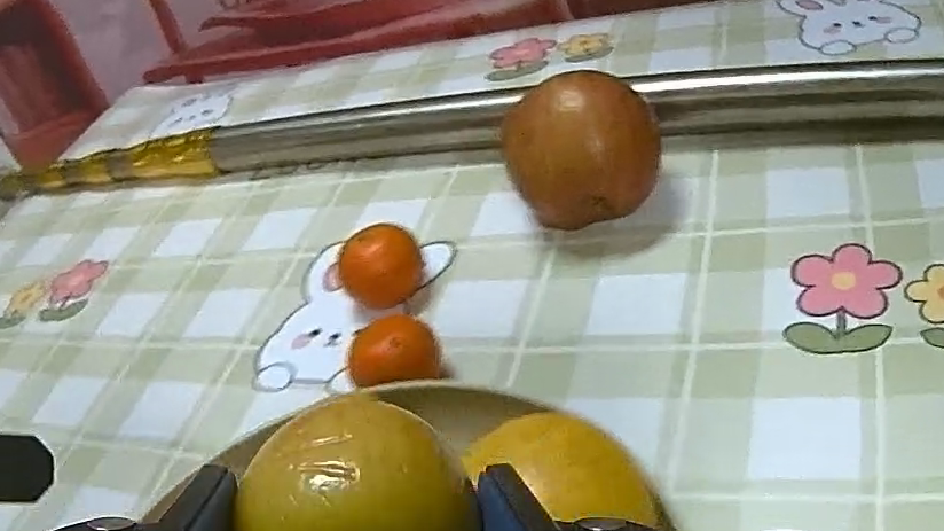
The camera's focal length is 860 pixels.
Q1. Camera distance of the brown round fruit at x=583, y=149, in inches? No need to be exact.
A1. 13 inches.

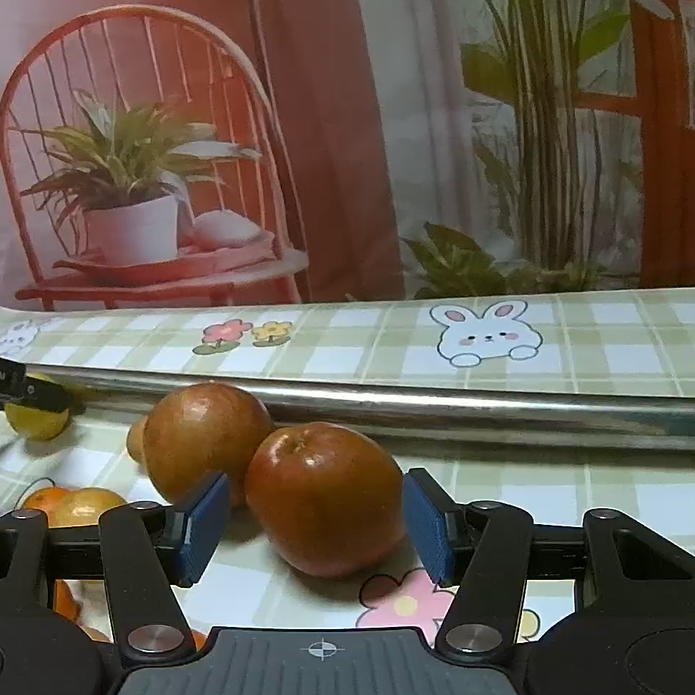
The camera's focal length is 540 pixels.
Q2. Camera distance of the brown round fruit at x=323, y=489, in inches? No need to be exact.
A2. 8 inches.

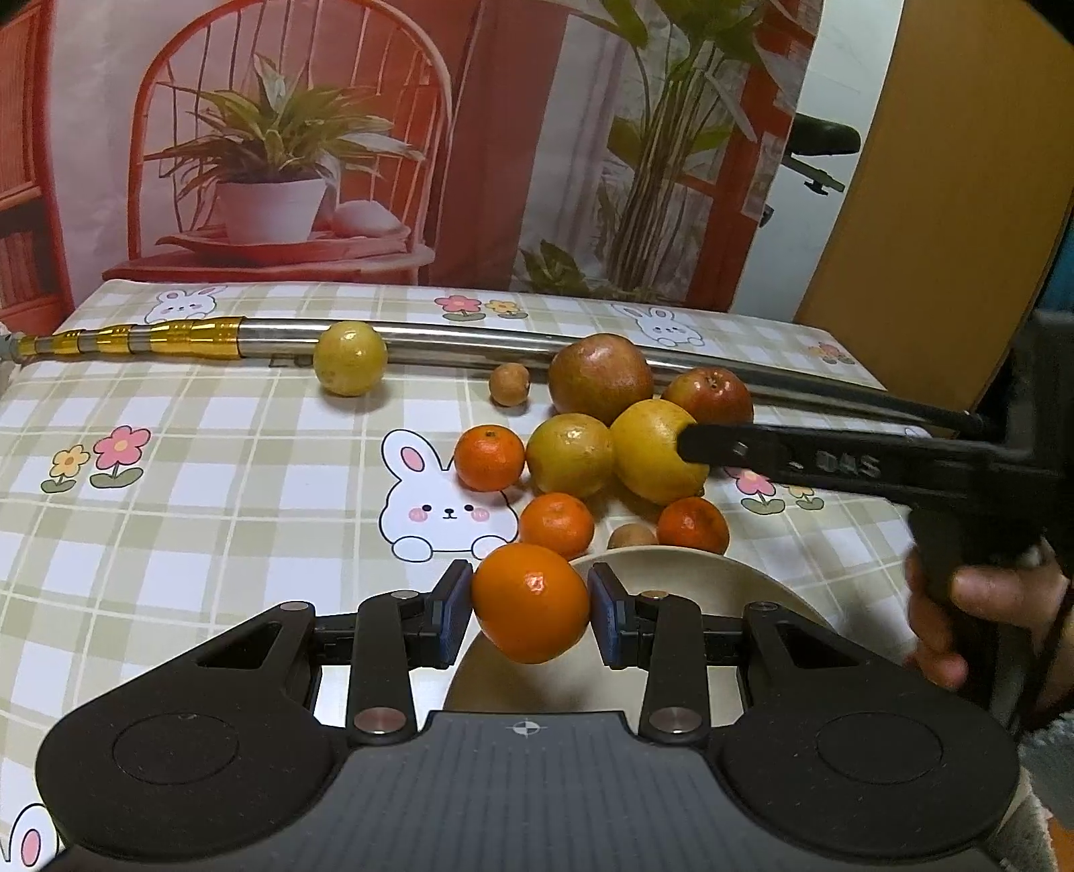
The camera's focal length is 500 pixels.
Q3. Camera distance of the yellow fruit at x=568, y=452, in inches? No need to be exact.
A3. 9 inches.

